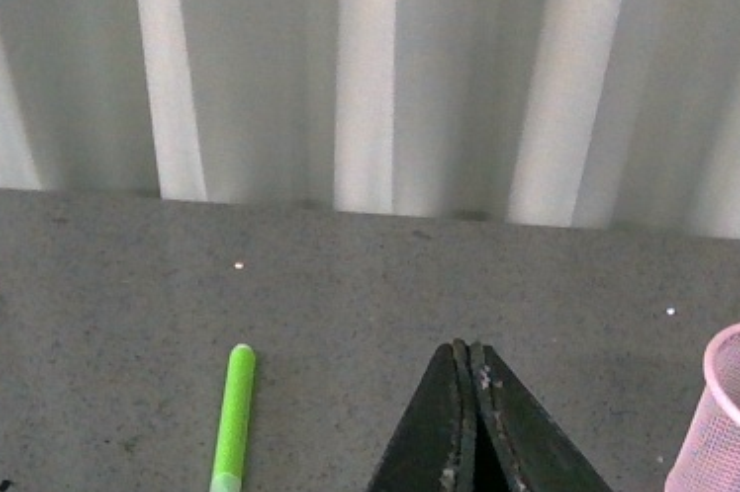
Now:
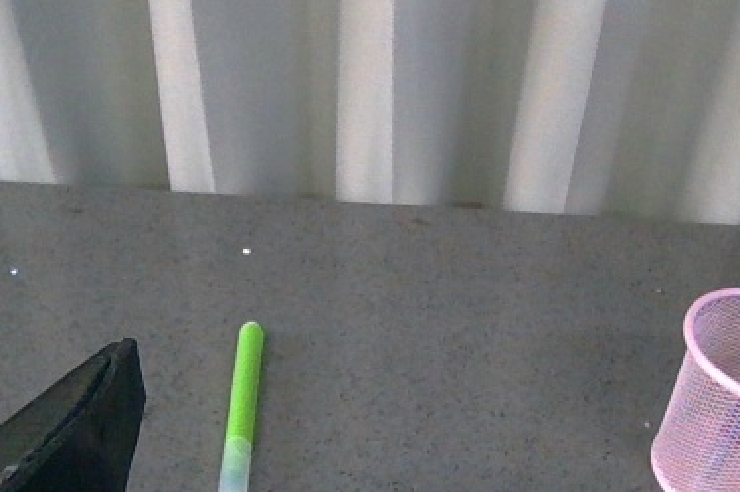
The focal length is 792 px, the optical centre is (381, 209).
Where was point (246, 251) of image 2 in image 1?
[238, 266]
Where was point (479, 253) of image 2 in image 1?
[483, 269]
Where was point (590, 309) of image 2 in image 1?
[599, 330]
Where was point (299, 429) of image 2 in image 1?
[291, 463]
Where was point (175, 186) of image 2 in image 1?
[165, 194]
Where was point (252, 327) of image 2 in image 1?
[243, 349]
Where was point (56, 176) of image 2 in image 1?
[41, 183]
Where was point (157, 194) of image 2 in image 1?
[146, 203]
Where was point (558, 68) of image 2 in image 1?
[568, 75]
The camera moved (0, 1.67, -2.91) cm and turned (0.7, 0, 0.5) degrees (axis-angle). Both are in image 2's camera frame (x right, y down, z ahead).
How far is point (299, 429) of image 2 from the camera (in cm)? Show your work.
Same point in image 1: (291, 463)
Lens distortion: small
Corrected for the turn = (291, 463) rotated by (-0.7, 0, -0.5) degrees = (293, 474)
Disparity in y = 474 - 429 = 45 px
Pixels from centre = 474 - 209 = 265 px
Depth = (focal length * move down - pixels from centre * move ahead) / disparity = (792 * 1.67 - 265 * (-2.91)) / 45 = (1322.64 - (-771.15)) / 45 = 2093.79 / 45 = 46.5 cm
